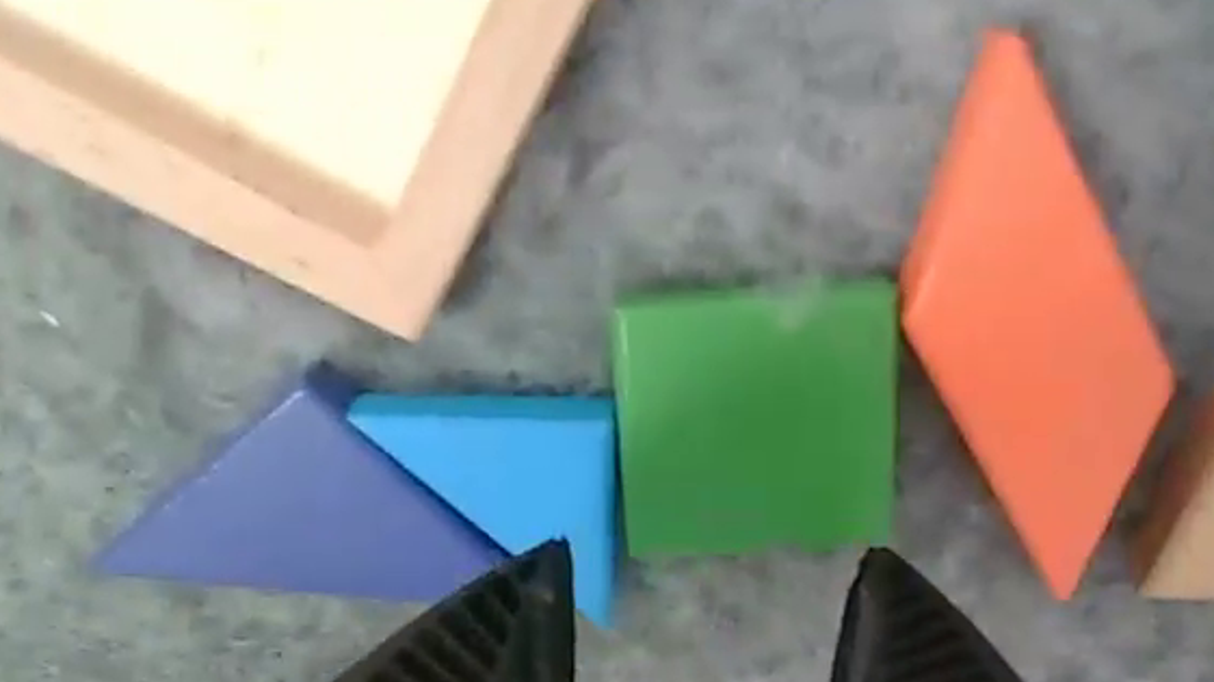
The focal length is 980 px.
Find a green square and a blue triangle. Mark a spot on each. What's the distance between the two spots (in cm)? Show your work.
Green square: at (754, 395), depth ≈ 12.3 cm
Blue triangle: at (520, 462), depth ≈ 13.2 cm
Gap in the image plane ≈ 3.1 cm
Depth gap = 13.2 - 12.3 = 0.9 cm
Straight-line distance = √(gap in the image plane² + depth gap²) = √(3.1² + 0.9²) = 3.2 cm
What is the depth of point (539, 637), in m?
0.113
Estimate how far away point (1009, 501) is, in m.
0.129
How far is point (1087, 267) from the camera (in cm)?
11.6
